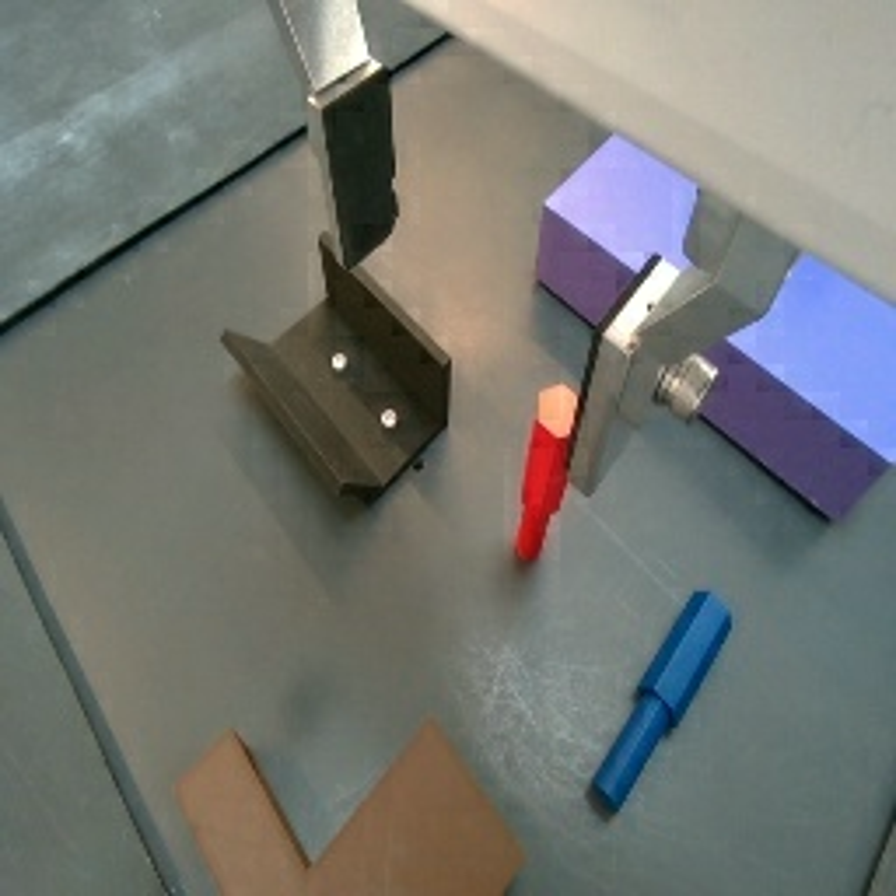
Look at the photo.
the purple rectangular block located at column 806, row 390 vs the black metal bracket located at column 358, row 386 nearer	the purple rectangular block
